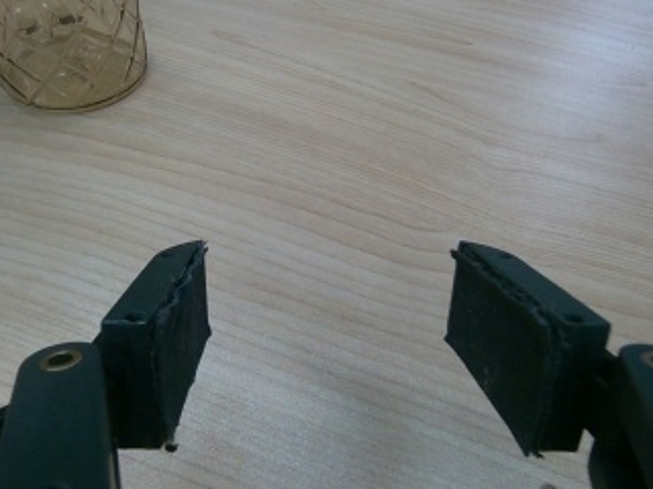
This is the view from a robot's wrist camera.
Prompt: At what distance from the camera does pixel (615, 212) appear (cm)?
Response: 19.8

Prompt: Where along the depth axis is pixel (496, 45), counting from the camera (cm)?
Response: 27.2

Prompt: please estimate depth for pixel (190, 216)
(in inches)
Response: 6.7

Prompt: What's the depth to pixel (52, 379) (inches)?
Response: 2.3

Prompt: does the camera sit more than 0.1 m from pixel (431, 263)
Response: yep

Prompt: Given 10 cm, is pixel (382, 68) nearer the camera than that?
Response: nope

